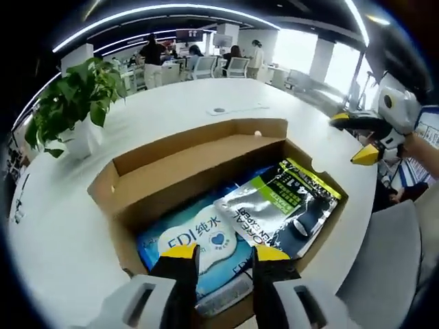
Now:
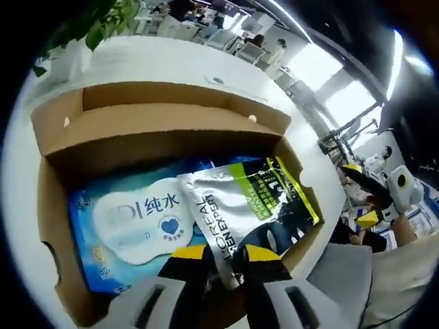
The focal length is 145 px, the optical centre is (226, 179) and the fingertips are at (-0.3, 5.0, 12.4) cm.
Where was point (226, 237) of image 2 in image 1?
[261, 234]
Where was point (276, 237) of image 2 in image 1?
[304, 223]
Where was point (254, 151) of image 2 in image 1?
[268, 161]
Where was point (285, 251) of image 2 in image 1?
[316, 234]
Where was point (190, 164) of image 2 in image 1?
[220, 191]
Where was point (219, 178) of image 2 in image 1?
[245, 193]
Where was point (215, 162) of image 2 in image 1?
[239, 183]
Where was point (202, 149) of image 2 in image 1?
[225, 176]
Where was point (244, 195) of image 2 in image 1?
[268, 199]
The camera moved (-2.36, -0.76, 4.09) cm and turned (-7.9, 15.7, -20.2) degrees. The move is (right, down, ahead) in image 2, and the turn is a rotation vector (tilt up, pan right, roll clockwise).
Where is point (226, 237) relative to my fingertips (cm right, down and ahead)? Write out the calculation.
In image 1: (261, 234)
Lens distortion: too large to triangulate
Depth by eye ≈ 12.4 cm
Right of the camera ≈ 0.0 cm
Down from the camera ≈ 5.3 cm
Offset = (right, down, depth) − fingertips = (0.0, 5.3, 12.4) − (-0.3, 5.0, 12.4) = (0.3, 0.3, 0.0) cm
If I closed now, would that point be between the fingertips? yes
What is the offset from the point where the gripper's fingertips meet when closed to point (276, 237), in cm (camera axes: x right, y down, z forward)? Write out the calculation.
In image 1: (304, 223)
Lens distortion: too large to triangulate
Depth by eye ≈ 14.0 cm
Right of the camera ≈ 5.4 cm
Down from the camera ≈ 6.3 cm
Offset = (right, down, depth) − fingertips = (5.4, 6.3, 14.0) − (-0.3, 5.0, 12.4) = (5.7, 1.3, 1.6) cm
If I closed now, would that point be between the fingertips? no
